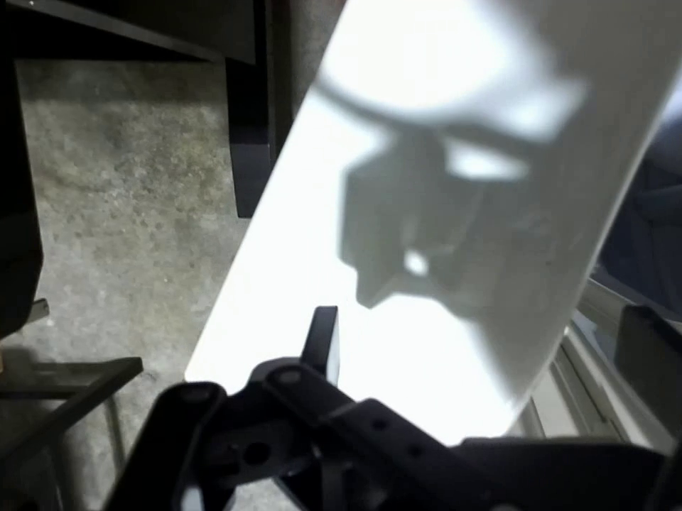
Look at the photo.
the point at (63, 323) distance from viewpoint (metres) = 1.31
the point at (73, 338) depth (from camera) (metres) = 1.31
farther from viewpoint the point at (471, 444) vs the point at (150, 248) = point at (150, 248)
